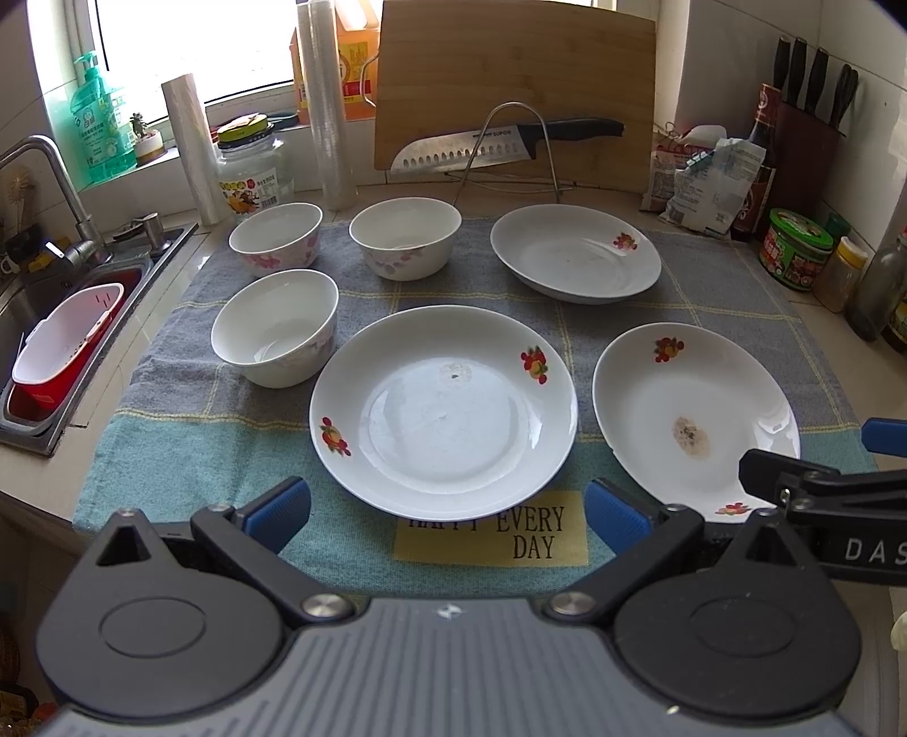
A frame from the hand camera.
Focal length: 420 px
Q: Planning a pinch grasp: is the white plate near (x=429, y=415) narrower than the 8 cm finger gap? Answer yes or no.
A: no
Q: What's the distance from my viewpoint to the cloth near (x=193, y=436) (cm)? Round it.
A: 29 cm
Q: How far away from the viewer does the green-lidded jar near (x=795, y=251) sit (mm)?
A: 375 mm
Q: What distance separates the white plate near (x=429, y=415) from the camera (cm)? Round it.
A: 29 cm
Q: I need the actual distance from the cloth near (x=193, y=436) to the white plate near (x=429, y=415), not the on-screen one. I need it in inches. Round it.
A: 7 in
